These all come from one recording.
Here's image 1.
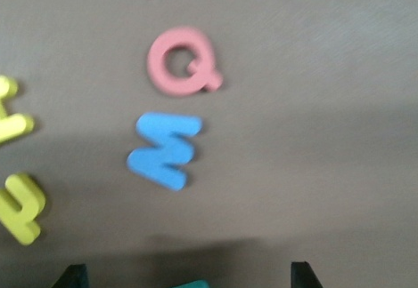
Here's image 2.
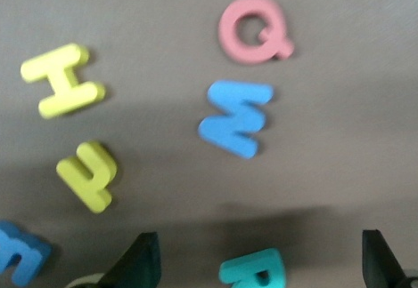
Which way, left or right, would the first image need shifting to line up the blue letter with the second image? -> Right.
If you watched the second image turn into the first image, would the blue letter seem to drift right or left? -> Left.
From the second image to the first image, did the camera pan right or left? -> Right.
